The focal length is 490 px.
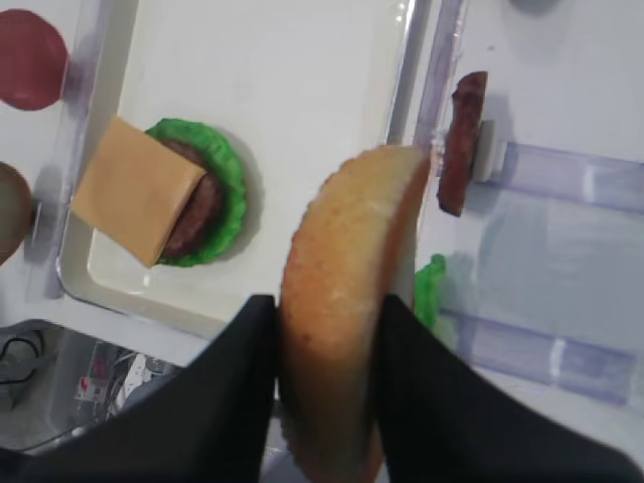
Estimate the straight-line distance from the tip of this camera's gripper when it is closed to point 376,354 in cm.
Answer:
2.0

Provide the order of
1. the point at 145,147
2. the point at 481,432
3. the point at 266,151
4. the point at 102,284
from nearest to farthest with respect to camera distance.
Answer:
1. the point at 481,432
2. the point at 145,147
3. the point at 266,151
4. the point at 102,284

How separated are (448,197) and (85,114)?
0.31 m

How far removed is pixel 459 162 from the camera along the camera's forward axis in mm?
267

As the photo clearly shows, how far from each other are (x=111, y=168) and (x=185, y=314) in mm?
129

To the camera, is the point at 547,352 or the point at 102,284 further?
the point at 102,284

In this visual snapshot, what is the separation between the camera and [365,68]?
378mm

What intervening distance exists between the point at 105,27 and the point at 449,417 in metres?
0.45

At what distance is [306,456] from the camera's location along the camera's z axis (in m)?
0.11

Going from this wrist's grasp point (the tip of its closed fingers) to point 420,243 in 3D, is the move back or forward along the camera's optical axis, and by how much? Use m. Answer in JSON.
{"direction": "forward", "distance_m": 0.241}

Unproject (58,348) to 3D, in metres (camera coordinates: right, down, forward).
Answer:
(-0.643, 0.297, 1.198)

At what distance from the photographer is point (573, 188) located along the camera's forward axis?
336mm

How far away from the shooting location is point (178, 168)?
13.94 inches

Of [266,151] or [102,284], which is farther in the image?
[102,284]

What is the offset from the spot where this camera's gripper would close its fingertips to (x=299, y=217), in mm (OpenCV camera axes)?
(-20, -32, 265)

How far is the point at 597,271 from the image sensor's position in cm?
33.0

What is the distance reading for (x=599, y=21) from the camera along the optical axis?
334mm

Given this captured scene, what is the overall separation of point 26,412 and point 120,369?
0.30m

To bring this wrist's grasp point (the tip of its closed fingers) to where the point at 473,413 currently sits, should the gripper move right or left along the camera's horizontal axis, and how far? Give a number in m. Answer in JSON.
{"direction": "right", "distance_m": 0.021}

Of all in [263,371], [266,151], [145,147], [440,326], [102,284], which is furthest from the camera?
[102,284]

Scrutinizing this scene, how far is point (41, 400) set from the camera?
3.956 ft

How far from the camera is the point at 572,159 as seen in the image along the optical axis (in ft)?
1.10

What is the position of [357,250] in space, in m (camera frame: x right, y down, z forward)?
(0.007, 0.005, 0.100)

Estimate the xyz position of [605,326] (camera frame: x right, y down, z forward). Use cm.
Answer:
(18.6, 6.7, 32.8)

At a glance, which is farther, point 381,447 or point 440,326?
point 440,326

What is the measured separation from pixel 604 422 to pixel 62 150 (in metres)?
0.46

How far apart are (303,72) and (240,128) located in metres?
0.07
